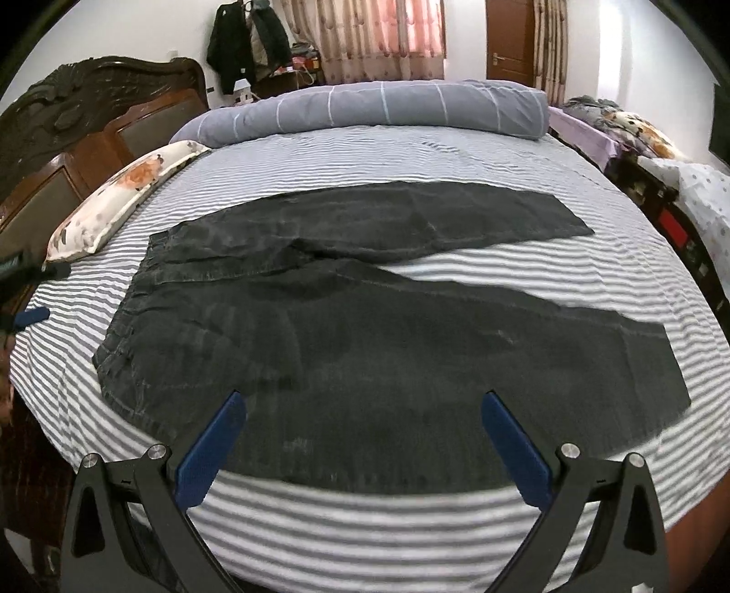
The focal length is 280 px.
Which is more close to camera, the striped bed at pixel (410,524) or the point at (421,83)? The striped bed at pixel (410,524)
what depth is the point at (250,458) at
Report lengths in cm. Approximately 20.9 cm
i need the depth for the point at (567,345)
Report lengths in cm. Approximately 25.5 cm
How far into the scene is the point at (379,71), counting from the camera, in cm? Approximately 222.5 cm
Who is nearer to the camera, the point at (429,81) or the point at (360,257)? The point at (360,257)
